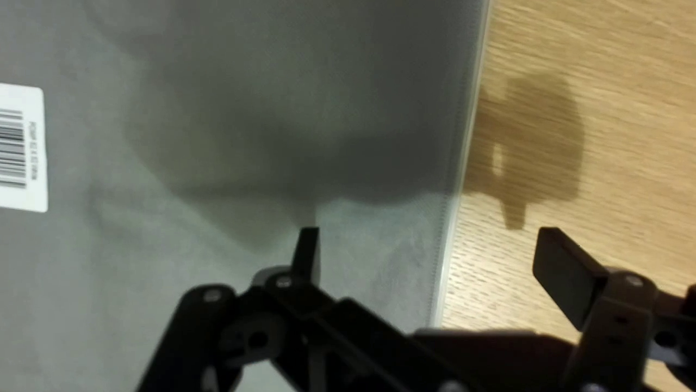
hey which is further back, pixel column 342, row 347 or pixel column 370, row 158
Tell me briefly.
Pixel column 370, row 158 lies farther out.

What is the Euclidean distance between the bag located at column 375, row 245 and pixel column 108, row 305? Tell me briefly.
Estimated: 134 millimetres.

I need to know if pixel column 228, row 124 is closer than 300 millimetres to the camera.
yes

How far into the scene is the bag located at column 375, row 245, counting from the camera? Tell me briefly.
It's 185 millimetres away.

